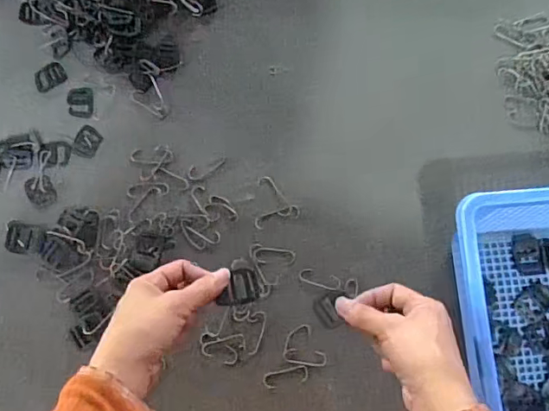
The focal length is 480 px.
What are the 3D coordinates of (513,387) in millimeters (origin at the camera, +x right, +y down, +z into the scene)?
(232, 176, 469)

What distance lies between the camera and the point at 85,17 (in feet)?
1.730

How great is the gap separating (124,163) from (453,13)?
40.4cm

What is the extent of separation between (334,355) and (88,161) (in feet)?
1.051

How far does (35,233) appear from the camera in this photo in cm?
49.1

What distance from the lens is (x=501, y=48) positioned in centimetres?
53.5

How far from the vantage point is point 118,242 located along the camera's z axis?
49.0cm

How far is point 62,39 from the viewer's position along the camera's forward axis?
1.732 ft

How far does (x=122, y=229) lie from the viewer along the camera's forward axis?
493 mm

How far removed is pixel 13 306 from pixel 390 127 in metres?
0.437

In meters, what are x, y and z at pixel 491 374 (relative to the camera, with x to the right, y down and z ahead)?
(0.170, 0.133, 0.380)

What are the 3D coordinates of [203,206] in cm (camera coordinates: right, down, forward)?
(-7.3, 0.1, 50.0)

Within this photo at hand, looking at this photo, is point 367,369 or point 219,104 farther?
point 219,104

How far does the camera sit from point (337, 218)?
51.0cm

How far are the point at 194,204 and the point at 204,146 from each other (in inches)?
2.47

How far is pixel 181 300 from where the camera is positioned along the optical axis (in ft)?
1.192

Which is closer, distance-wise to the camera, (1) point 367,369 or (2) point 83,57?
(1) point 367,369

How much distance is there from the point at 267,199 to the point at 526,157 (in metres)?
0.275

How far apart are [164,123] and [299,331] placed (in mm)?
257

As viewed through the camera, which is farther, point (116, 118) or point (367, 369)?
point (116, 118)

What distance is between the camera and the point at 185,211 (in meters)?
0.498
